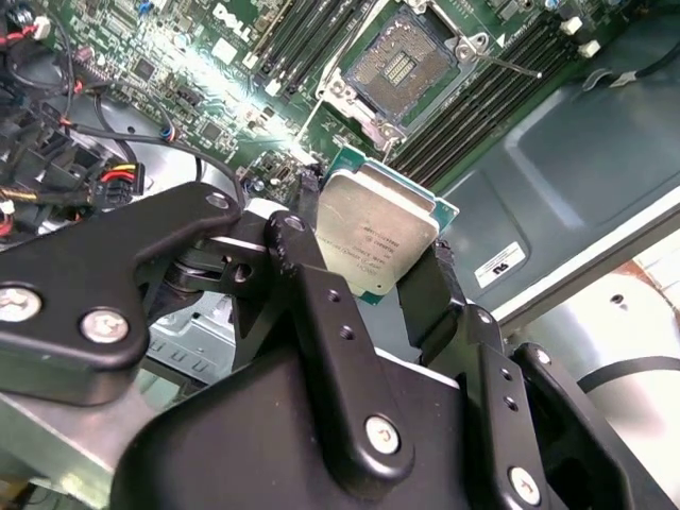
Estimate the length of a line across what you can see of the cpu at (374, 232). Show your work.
Physical span ≈ 4.1 cm
Edges: (318, 197), (417, 258)
Span in the image = √((417 - 318)² + (258 - 197)²) = 116 px
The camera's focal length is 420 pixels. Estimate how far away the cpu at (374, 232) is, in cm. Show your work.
Depth = focal length × physical span / span in the image = 420 × 4.1 / 116 = 14.8 cm
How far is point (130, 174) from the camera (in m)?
0.290
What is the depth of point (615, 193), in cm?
20.5
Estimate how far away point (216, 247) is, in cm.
10.5
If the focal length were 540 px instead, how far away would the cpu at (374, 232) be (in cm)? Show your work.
Depth = focal length × physical span / span in the image = 540 × 4.1 / 116 = 19.1 cm
